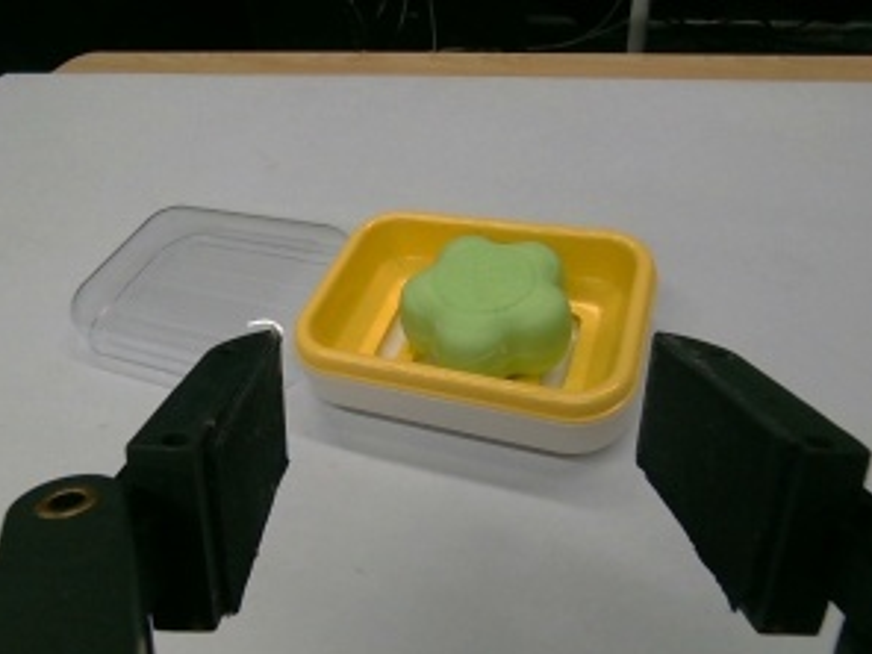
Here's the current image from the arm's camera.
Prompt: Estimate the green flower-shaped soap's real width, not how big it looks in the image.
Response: 0.062 metres

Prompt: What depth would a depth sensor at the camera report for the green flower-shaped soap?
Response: Estimated at 0.227 metres.

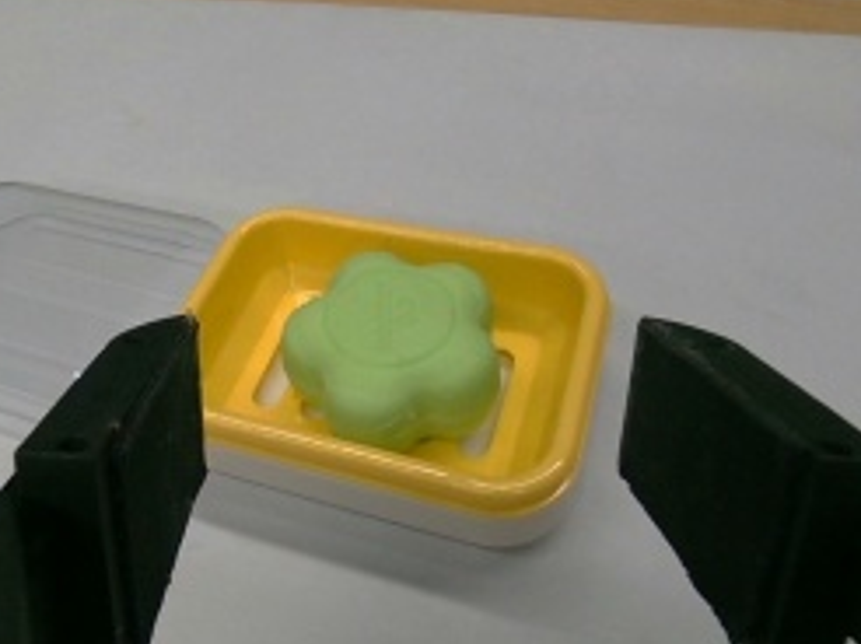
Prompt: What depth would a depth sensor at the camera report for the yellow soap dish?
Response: Estimated at 0.201 metres.

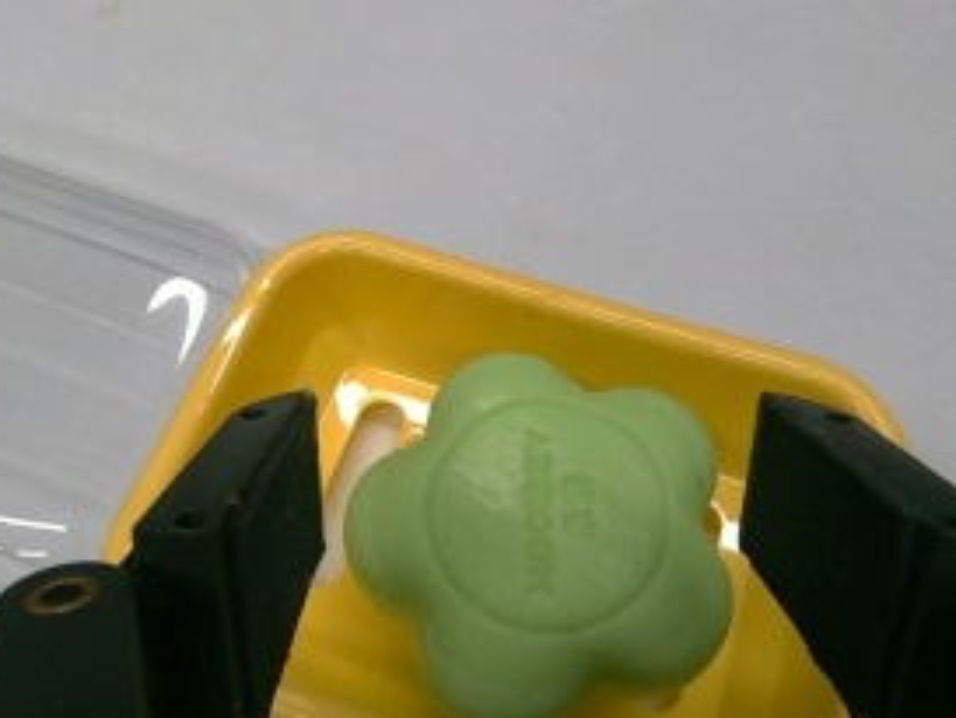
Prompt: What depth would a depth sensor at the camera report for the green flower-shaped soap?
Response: Estimated at 0.118 metres.

